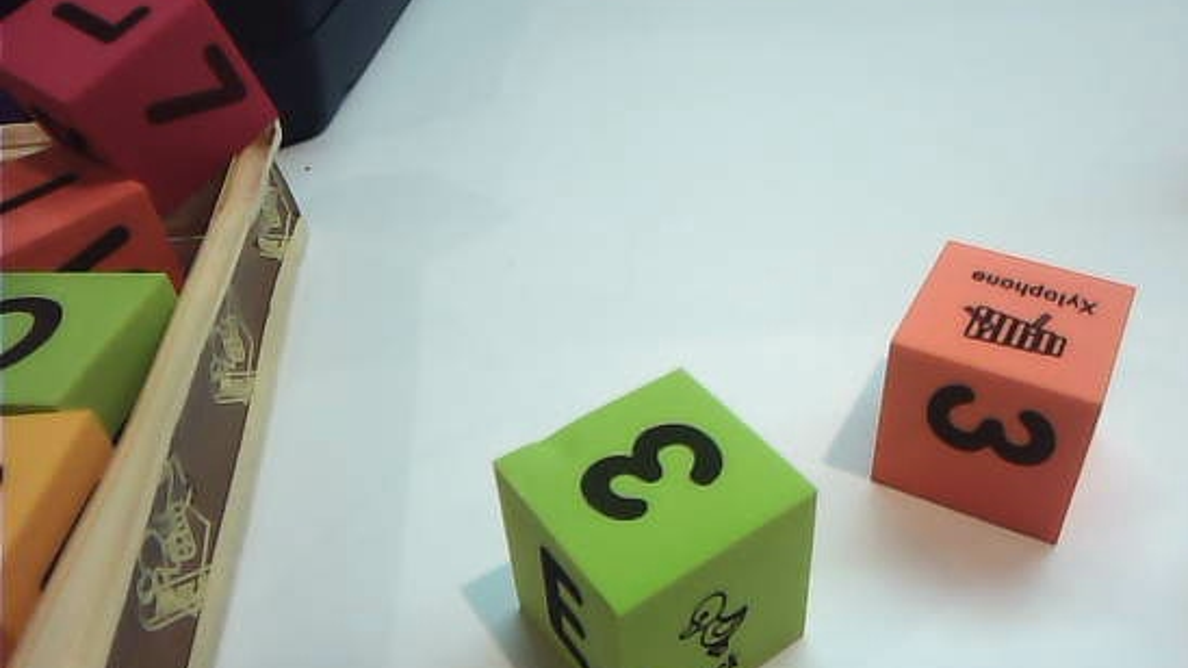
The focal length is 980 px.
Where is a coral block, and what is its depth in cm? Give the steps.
Location: (1004, 345)
Edges: (952, 506), (1033, 264)
Size in the image = √((1033 - 952)² + (506 - 264)²) = 255 px
Actual size ≈ 6.9 cm
Distance from the camera = focal length × actual size / size in the image = 980 × 6.9 / 255 = 26.5 cm
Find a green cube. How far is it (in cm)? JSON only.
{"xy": [657, 523], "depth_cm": 19.8}
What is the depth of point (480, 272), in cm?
35.3
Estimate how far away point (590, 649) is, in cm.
20.4
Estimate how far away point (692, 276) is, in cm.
35.0
